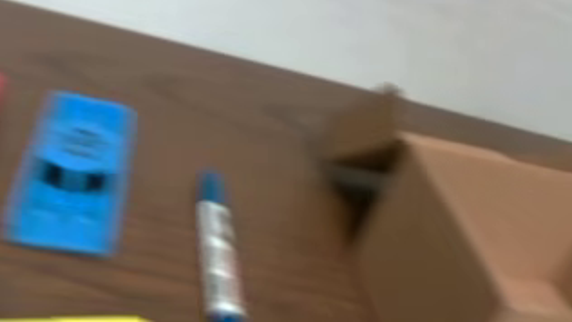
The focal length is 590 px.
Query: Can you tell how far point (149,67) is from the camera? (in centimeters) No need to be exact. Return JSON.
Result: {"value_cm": 54}
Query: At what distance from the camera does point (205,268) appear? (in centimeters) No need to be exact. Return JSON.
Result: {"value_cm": 34}
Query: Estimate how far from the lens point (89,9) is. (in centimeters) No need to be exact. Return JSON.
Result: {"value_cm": 58}
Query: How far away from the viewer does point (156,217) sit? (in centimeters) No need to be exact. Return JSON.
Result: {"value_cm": 38}
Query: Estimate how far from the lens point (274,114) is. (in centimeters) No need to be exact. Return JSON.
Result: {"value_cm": 55}
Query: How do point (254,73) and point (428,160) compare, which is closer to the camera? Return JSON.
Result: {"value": "point (428,160)"}
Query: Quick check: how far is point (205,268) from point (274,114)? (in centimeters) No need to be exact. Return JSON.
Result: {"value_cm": 24}
